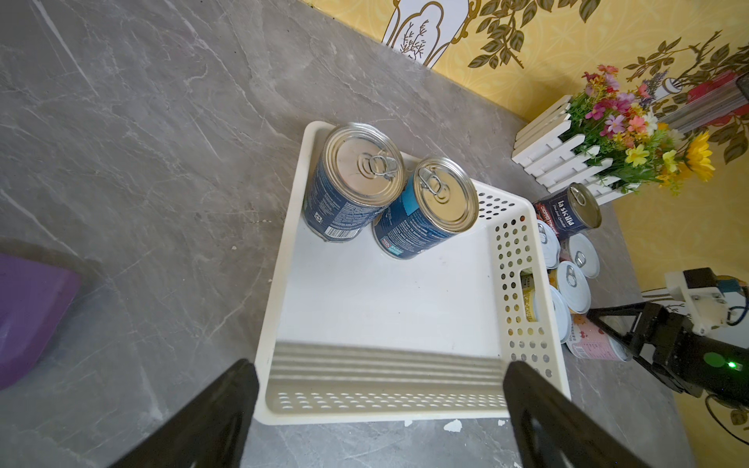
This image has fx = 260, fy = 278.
What's the blue can @ (x=433, y=211)'s width? Use cm. Round it. 7 cm
What's the biggest dimension of the blue can @ (x=433, y=211)? Use cm. Round it. 13 cm
How far would I have to move to get from the blue can @ (x=433, y=211) to the white basket @ (x=391, y=340) in a straight line? Use cm. Round it. 16 cm
between the blue can @ (x=433, y=211) and the white basket @ (x=391, y=340) which is further from camera the white basket
